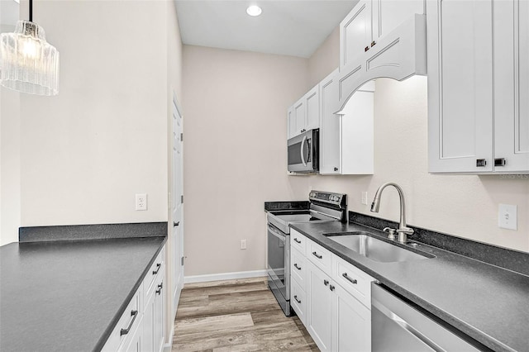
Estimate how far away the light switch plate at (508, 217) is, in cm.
128.9
